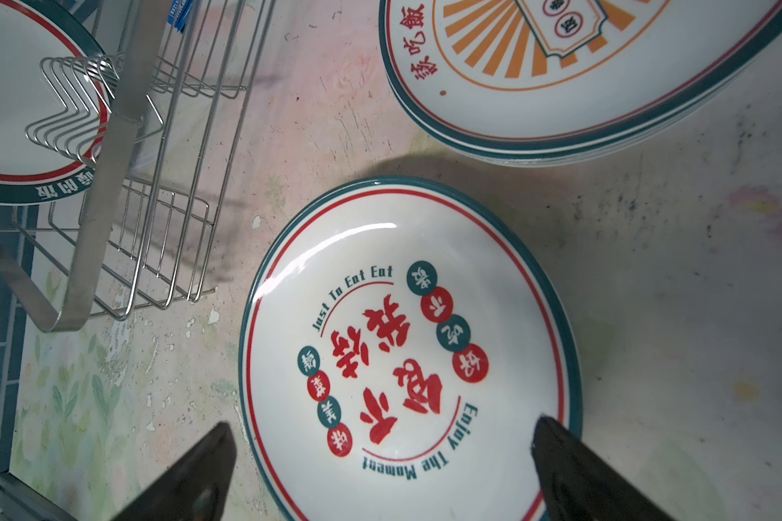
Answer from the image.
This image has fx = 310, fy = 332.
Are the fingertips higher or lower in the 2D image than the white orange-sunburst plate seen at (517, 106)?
Lower.
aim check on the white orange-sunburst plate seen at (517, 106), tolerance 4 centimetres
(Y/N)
N.
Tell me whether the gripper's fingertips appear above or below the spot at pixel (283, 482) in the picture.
Above.
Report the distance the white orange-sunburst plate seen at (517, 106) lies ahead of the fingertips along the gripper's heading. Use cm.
10.1 centimetres.
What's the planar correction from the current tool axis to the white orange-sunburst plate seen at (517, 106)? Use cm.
6.8 centimetres to the right, then 8.2 centimetres up.
